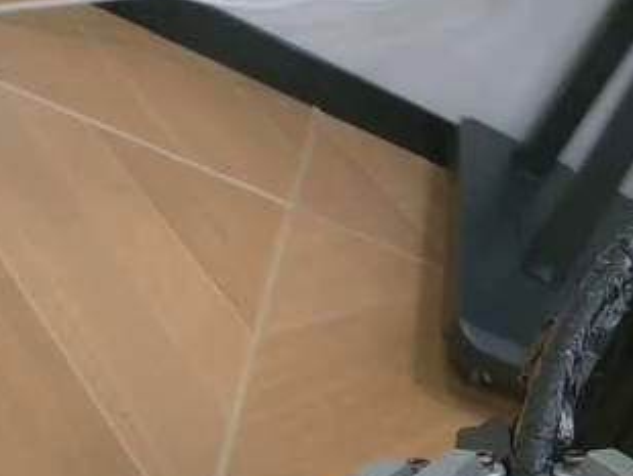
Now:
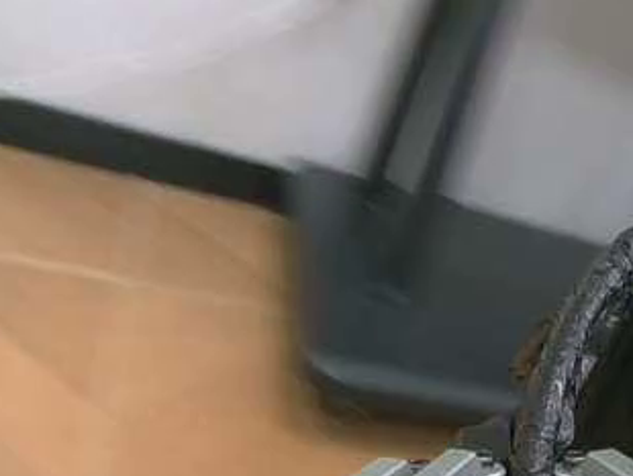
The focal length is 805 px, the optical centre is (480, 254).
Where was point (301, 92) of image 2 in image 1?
[485, 53]
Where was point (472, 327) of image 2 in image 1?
hidden
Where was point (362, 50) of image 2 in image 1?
[554, 20]
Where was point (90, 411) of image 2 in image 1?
[247, 327]
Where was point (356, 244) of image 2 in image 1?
[515, 214]
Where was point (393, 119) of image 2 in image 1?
[574, 97]
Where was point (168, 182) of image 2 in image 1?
[341, 117]
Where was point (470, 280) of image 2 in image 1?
hidden
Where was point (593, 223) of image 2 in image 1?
out of view
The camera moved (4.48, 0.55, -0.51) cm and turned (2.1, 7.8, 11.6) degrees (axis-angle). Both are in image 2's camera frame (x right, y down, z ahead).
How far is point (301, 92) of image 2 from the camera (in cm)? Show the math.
Match in image 1: (485, 53)
Lens distortion: small
Corrected for the turn = (485, 53) rotated by (-2.1, -7.8, -11.6) degrees = (338, 96)
Disparity in x = 338 − 301 = 37 px
Pixels from centre = 338 − 480 = -142 px
Depth = (focal length × move right − pixels from centre × move ahead) / disparity = (805 × 4.48 − (-142) × (-0.51)) / 37 = (3606.4 − 72.42) / 37 = 3533.98 / 37 = 95.5 cm
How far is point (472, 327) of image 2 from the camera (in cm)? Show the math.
Match in image 1: hidden, so can't triangulate
Depth by eye ≈ 76.4 cm
